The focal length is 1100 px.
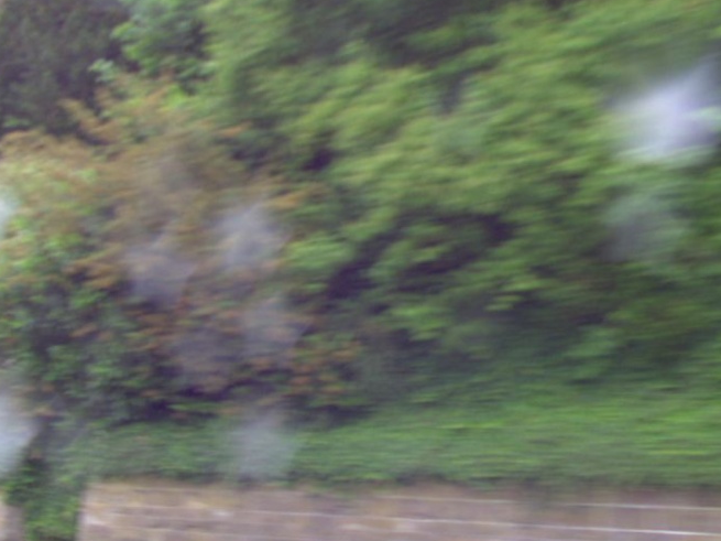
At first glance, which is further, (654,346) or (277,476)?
(277,476)

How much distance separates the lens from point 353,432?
11063 millimetres

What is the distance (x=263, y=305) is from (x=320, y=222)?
3.75 ft

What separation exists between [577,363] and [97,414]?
6093 mm

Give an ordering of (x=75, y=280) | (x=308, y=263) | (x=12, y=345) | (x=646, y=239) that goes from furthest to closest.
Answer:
1. (x=12, y=345)
2. (x=75, y=280)
3. (x=308, y=263)
4. (x=646, y=239)

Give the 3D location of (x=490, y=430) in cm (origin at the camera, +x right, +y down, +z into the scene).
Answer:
(116, 141, 1002)

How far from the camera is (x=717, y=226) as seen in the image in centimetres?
941

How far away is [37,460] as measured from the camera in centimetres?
1358

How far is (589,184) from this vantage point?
1058 cm

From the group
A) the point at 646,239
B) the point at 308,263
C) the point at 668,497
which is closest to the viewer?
the point at 668,497

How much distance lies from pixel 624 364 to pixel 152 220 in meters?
4.86

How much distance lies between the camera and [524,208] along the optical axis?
32.6 feet

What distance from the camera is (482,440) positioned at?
10002mm

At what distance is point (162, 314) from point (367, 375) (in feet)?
7.44

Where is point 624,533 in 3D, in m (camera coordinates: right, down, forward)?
(2.15, 2.10, 9.03)

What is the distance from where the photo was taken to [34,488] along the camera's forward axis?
13.8m

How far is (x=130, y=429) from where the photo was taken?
12845mm

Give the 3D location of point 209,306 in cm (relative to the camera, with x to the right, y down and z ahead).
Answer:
(-151, 35, 1092)

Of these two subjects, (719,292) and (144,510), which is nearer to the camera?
(719,292)

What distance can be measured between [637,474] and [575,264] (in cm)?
177

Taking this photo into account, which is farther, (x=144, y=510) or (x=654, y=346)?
(x=144, y=510)

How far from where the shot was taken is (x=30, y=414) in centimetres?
1328

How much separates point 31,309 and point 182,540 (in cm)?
338
